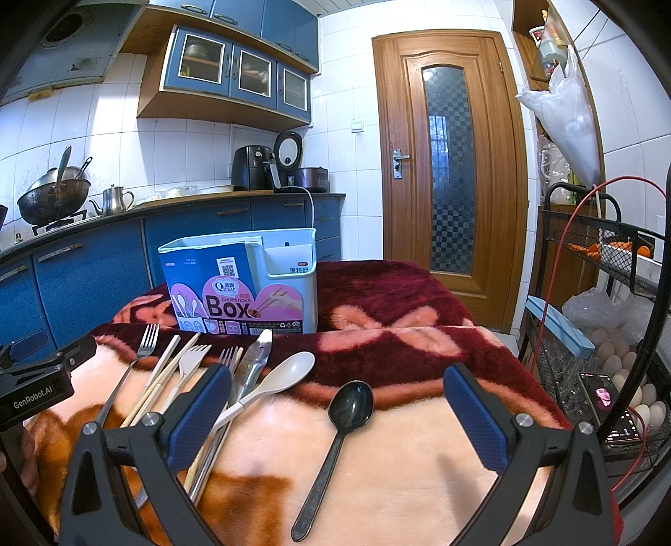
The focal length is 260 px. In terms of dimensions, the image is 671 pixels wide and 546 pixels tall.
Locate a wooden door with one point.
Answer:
(449, 168)

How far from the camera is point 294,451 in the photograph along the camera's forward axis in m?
0.14

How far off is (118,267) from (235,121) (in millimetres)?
1188

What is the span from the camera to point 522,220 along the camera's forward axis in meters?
1.10

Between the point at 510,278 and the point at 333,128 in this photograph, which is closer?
the point at 510,278

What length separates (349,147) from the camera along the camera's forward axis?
145.4 cm

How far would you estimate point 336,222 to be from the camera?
160.1 cm

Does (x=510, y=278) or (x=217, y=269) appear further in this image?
(x=510, y=278)

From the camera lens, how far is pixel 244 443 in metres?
0.14

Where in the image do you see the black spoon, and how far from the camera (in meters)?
(348, 412), 0.152 meters

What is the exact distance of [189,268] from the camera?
247mm

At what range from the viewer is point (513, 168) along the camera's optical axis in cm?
103.1

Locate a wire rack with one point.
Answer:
(608, 336)

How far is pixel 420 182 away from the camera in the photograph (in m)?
1.31

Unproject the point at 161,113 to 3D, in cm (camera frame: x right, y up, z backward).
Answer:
(-86.1, 87.8, -81.1)

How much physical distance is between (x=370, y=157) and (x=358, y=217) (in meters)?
0.39

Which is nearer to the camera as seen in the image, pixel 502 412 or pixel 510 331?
pixel 502 412

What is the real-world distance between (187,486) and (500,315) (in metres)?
1.62

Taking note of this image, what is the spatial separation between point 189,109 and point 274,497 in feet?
4.81

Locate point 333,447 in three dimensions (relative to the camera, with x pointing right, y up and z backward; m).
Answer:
(-0.002, -0.094, -0.135)
